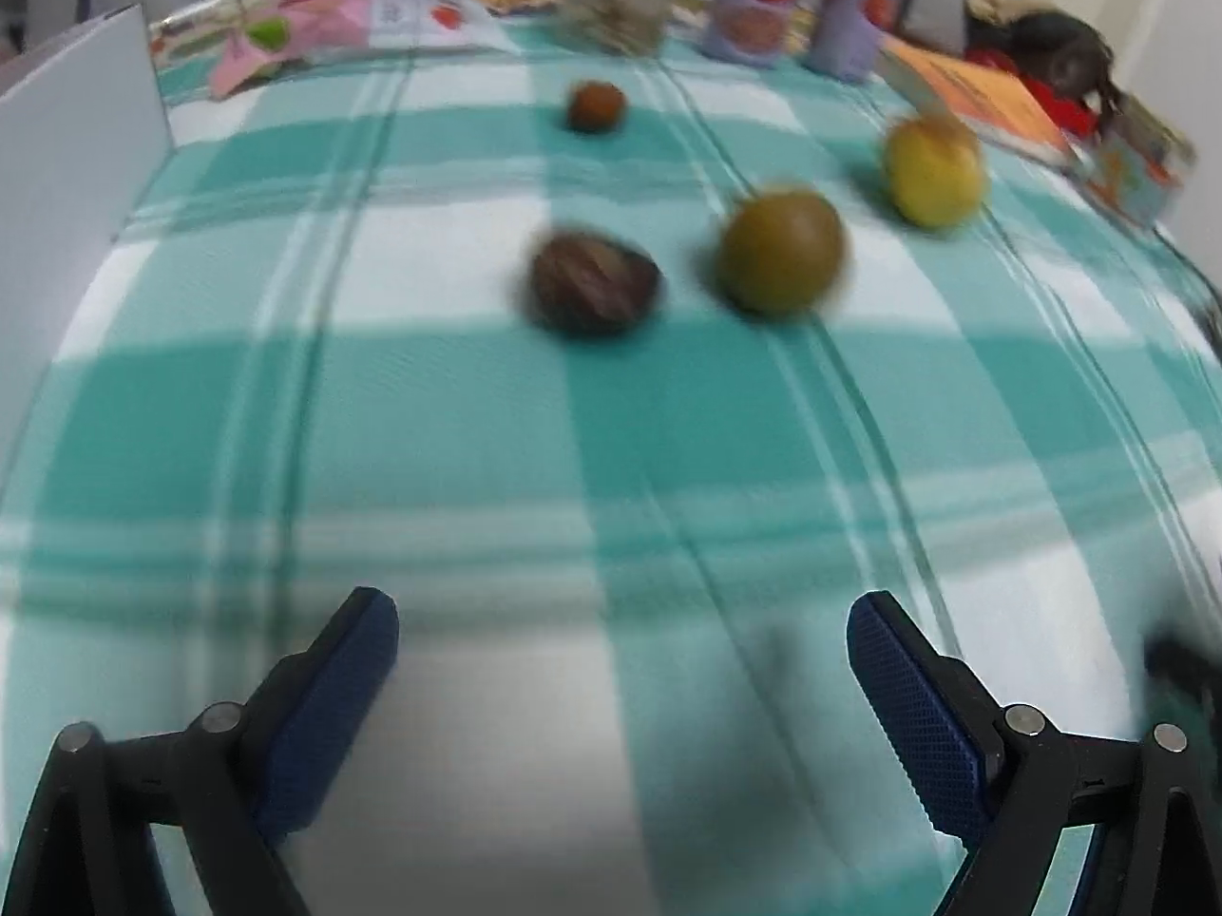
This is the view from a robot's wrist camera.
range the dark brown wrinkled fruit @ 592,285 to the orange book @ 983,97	0.530 metres
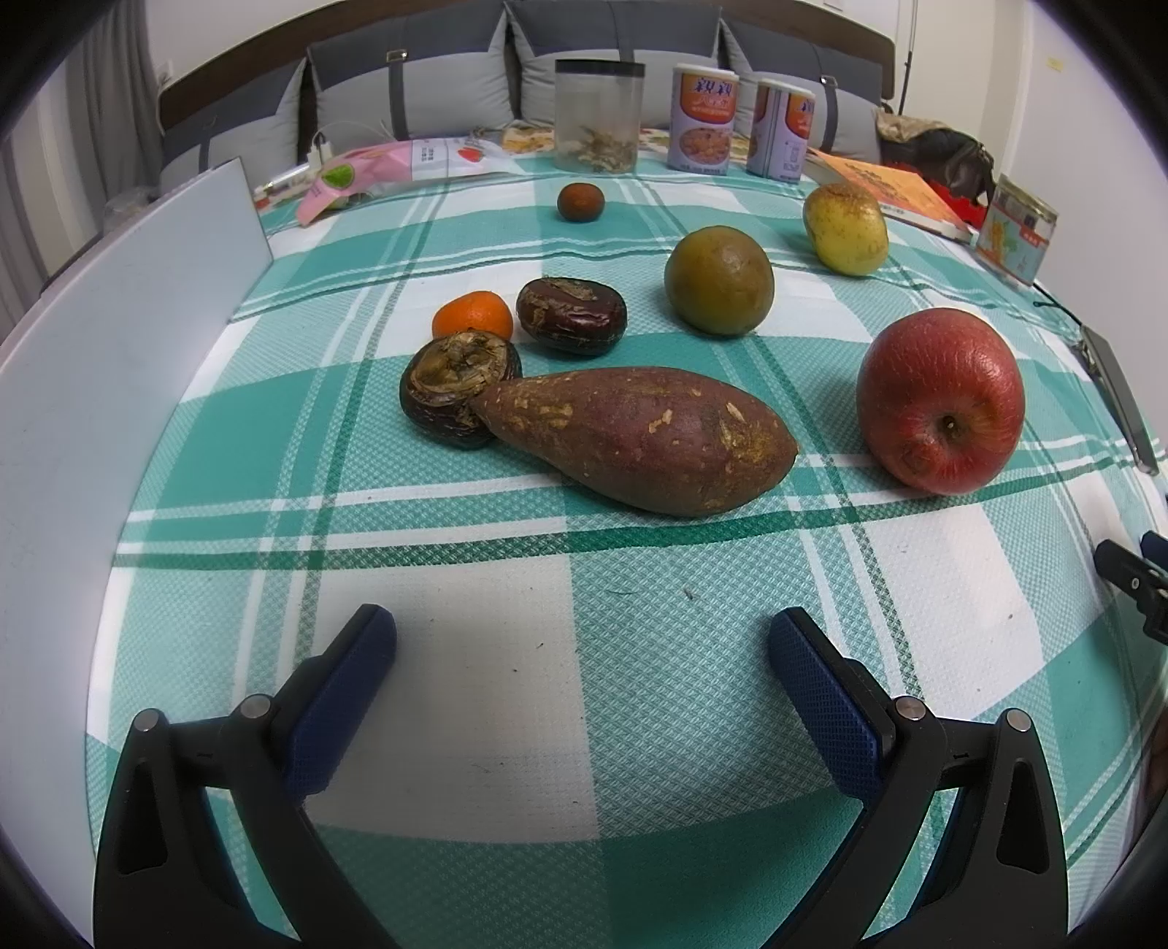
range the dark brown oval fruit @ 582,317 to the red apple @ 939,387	0.127 metres
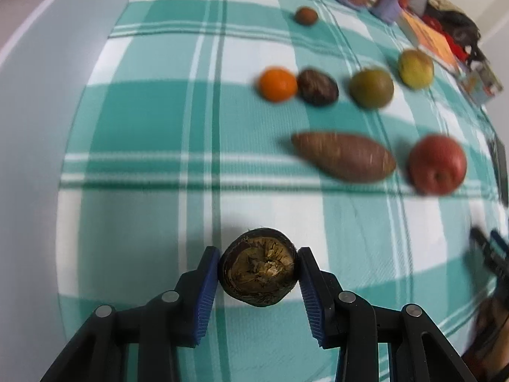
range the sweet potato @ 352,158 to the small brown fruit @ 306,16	0.220 metres
